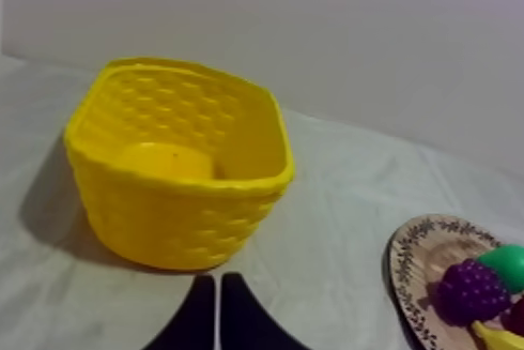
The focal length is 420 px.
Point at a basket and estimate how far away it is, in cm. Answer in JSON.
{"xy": [179, 147], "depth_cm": 52.3}
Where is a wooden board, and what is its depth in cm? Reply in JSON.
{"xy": [437, 239], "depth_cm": 49.3}
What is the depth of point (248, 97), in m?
0.471
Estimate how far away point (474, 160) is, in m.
0.742
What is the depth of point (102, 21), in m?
0.619
